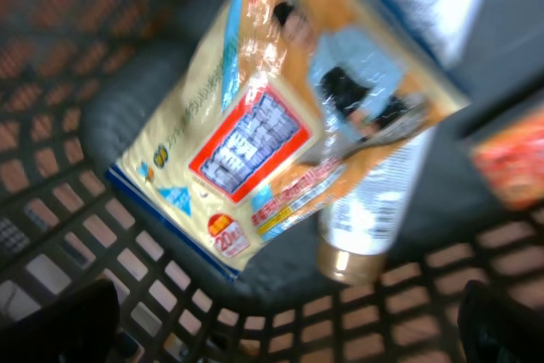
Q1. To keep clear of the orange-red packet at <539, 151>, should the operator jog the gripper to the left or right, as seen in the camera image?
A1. left

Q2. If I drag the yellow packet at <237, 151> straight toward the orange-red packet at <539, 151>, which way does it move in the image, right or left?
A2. right

